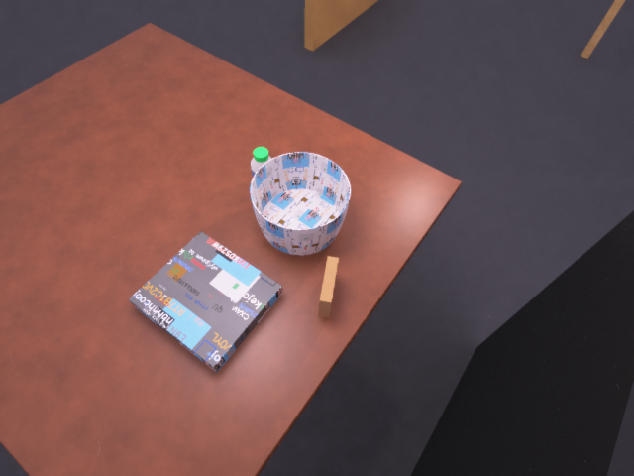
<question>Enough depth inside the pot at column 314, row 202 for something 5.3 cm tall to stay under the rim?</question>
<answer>yep</answer>
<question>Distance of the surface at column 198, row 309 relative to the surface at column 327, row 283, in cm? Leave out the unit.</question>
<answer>22.4</answer>
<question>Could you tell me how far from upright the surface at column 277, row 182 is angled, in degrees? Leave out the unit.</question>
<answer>8</answer>
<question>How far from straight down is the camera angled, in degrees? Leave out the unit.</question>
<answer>33</answer>
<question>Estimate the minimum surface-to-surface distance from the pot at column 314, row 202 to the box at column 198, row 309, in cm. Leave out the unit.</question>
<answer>6.2</answer>
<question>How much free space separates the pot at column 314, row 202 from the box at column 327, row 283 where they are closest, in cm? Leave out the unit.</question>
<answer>3.9</answer>
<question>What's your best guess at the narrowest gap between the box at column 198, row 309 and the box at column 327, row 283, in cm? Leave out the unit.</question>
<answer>7.1</answer>
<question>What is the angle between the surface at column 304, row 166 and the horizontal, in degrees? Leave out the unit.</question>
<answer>86</answer>
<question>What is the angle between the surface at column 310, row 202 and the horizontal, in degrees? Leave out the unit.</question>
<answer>0</answer>
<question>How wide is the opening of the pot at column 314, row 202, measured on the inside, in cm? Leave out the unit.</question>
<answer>18.1</answer>
